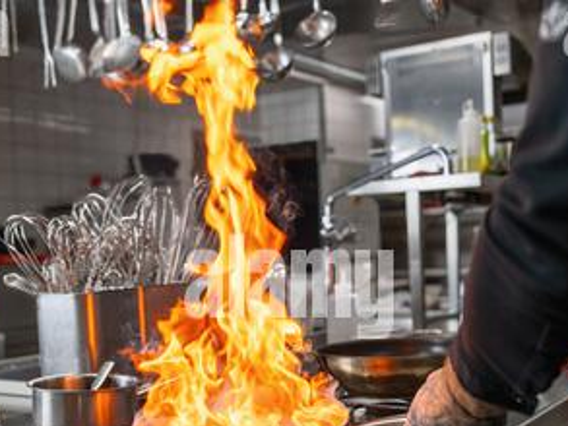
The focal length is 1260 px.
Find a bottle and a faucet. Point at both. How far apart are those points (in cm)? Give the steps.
Bottle: pixel (470, 138), depth ≈ 350.1 cm
Faucet: pixel (346, 227), depth ≈ 342.3 cm
Gap across the image ≈ 42.9 cm
Depth gap = 350.1 - 342.3 = 7.8 cm
Total distance = sqrt(gap across the image^2 + depth gap^2) = sqrt(42.9^2 + 7.8^2) = 43.6 cm
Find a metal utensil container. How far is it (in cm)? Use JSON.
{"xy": [101, 326], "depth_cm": 238.4}
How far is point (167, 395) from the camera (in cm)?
210.3
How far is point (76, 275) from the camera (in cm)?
245.6
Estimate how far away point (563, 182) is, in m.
1.50
